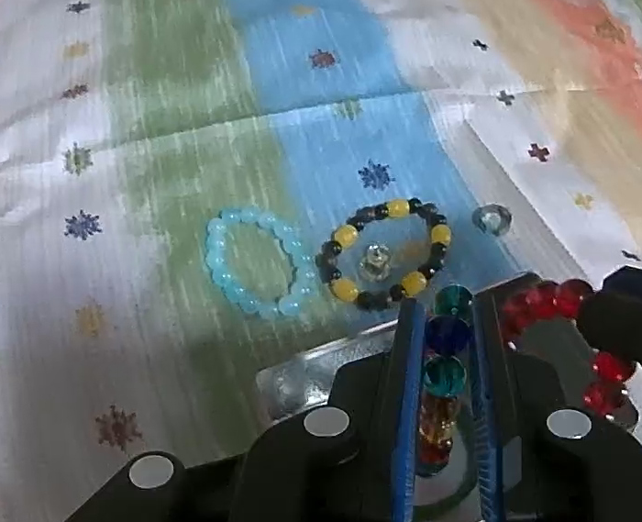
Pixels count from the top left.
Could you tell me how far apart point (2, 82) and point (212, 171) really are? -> 19.1 centimeters
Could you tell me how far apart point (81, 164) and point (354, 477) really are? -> 31.6 centimeters
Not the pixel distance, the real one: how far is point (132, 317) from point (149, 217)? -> 6.5 centimeters
